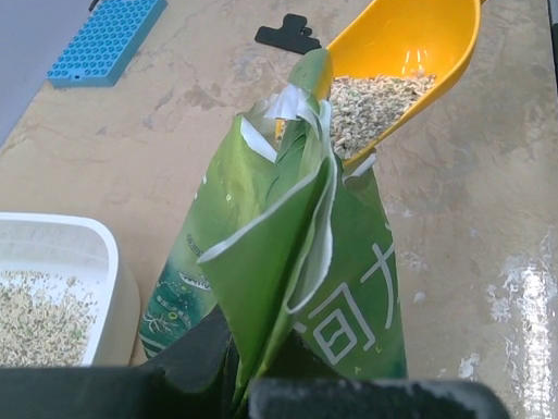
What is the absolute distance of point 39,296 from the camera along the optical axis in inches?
17.15

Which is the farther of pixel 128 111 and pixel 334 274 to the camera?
pixel 128 111

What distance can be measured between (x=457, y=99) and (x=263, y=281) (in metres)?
0.404

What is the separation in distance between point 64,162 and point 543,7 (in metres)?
0.591

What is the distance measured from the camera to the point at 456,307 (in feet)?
1.036

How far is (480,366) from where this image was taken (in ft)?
0.950

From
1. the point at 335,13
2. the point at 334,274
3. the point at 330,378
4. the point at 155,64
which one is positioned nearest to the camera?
the point at 330,378

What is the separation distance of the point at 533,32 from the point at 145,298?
47.6 cm

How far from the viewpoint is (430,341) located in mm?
308

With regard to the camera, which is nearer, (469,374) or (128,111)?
(469,374)

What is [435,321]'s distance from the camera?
0.315m

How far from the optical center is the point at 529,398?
271 mm

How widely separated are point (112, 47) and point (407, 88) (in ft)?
1.824

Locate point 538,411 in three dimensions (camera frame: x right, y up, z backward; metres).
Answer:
(0.167, -0.130, -0.266)

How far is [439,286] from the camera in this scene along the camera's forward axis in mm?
328

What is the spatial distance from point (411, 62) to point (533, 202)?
7.47 inches

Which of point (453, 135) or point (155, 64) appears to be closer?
point (453, 135)

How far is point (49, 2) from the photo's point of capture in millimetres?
729

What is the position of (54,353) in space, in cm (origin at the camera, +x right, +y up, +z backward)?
(-21.2, -13.6, -39.2)

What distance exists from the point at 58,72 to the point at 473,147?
59.6 cm

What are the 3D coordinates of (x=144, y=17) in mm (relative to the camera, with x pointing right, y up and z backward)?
(-209, 296, -660)

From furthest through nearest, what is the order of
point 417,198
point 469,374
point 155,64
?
point 155,64
point 417,198
point 469,374

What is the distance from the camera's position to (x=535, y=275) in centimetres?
31.2
